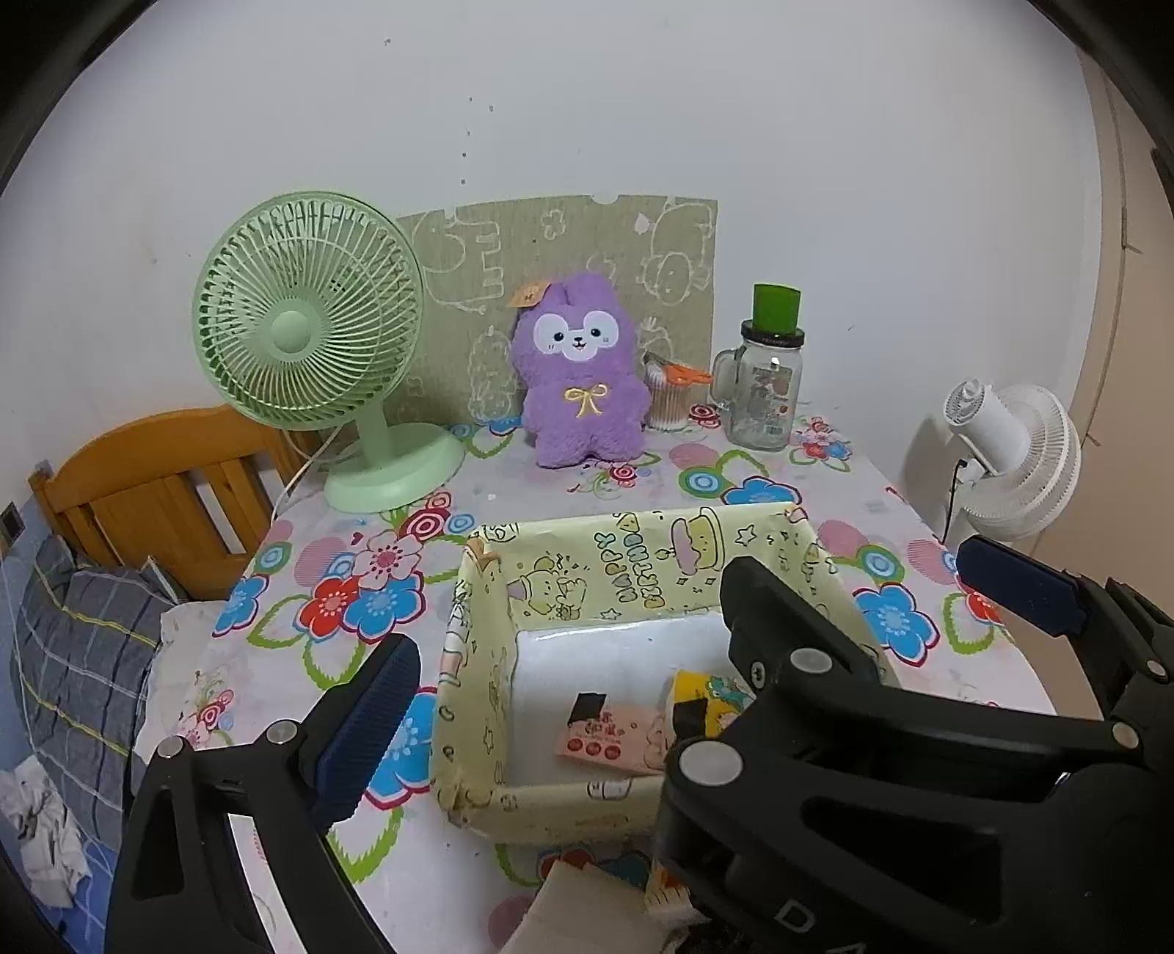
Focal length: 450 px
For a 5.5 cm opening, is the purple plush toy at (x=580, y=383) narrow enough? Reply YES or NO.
NO
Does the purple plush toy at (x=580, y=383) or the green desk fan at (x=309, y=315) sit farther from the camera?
purple plush toy
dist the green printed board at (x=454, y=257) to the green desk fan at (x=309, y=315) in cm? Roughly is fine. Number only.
25
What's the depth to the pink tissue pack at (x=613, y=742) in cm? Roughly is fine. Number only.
22
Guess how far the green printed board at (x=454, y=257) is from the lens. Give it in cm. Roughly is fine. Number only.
46
